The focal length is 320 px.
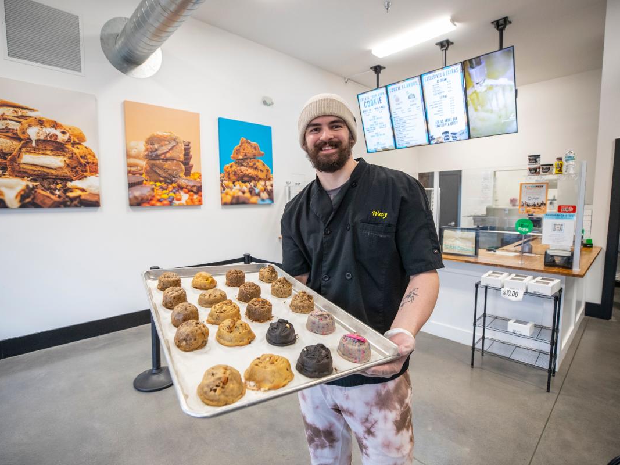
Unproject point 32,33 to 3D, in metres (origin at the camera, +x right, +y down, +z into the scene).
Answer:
(-2.41, -1.72, 2.68)

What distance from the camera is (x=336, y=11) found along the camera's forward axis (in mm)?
3644

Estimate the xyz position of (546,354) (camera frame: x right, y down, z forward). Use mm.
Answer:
(1997, 1036, 2775)

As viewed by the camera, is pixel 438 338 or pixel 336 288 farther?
pixel 438 338

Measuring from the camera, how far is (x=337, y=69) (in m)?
5.34

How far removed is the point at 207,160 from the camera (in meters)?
3.86

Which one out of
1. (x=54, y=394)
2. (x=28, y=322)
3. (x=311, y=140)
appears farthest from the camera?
(x=28, y=322)

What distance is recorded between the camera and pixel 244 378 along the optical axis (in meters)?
0.97

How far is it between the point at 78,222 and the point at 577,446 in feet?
13.7

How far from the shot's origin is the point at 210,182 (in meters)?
3.92

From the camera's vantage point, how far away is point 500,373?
272 cm

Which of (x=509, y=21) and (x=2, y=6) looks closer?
(x=2, y=6)

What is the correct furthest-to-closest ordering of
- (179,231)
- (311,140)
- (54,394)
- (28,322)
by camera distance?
(179,231) → (28,322) → (54,394) → (311,140)

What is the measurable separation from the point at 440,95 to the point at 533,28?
136 cm

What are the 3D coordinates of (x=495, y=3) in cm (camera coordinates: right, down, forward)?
(203, -252, 358)

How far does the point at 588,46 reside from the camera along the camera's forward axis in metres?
4.63

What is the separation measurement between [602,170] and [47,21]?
6017mm

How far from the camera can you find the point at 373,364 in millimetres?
890

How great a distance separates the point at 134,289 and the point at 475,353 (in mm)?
3510

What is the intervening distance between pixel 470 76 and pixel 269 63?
2644mm

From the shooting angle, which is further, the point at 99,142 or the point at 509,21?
the point at 509,21

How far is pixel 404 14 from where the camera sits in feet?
12.2

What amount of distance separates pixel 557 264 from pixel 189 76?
419cm
